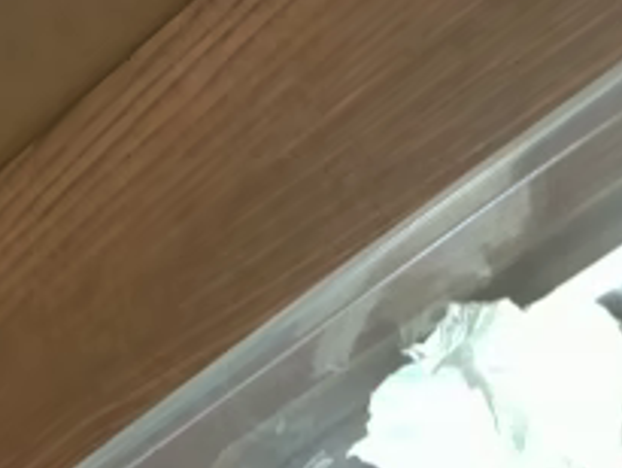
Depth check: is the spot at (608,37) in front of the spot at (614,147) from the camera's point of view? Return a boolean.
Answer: False
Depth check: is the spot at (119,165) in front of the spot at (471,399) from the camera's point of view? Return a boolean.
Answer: False
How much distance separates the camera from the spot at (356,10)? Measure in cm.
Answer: About 39.0 cm.
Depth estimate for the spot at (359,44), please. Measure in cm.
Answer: About 38.7 cm.
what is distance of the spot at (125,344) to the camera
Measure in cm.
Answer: About 42.4 cm.
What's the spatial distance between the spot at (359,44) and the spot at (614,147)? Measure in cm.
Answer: About 14.5 cm.
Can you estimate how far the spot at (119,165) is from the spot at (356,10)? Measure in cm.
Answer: About 12.6 cm.
